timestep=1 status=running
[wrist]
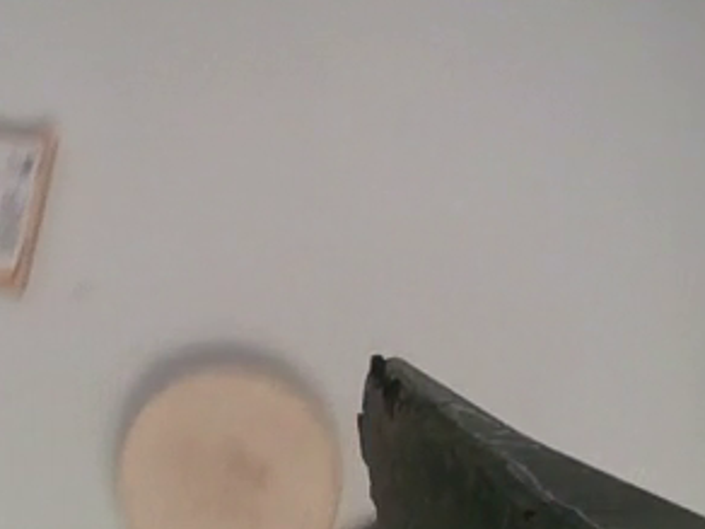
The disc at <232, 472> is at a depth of 406 mm.
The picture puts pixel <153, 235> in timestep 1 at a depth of 438 mm.
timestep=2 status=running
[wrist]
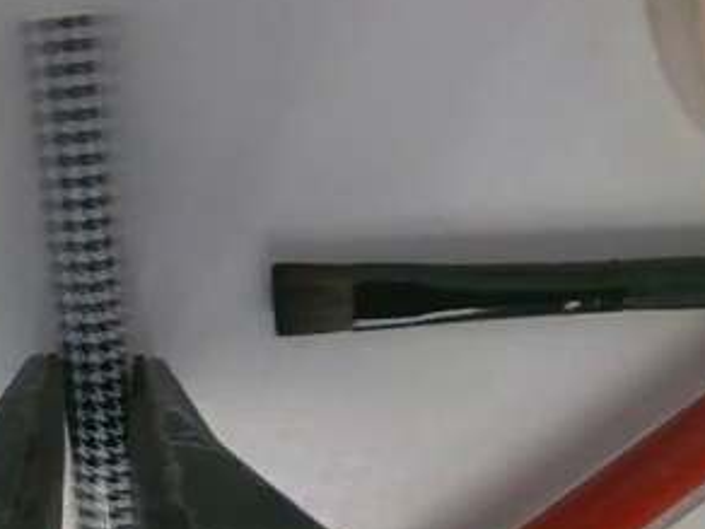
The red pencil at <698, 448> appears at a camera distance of 166 mm.
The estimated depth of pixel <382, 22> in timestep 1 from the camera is 468 mm.
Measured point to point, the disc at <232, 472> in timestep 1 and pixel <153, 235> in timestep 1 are 106 mm apart.
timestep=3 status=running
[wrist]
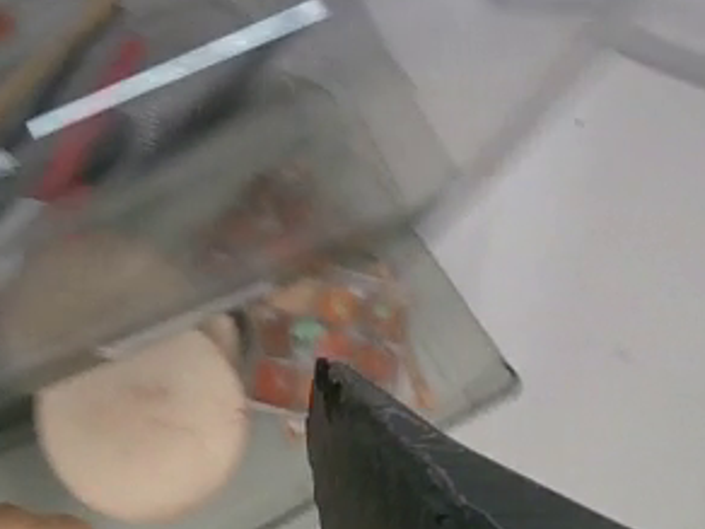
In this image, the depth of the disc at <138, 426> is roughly 432 mm.
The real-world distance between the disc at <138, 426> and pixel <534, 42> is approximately 350 mm.
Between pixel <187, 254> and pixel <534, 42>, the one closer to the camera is pixel <187, 254>.
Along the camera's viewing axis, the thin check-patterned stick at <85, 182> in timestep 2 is 136 mm out.
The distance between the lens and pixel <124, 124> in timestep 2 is 137 mm.
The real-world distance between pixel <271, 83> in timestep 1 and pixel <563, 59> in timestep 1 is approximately 123 mm.
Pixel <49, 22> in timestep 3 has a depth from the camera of 446 mm.
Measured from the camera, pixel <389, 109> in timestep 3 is 485 mm away.
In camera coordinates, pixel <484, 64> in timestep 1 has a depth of 467 mm.
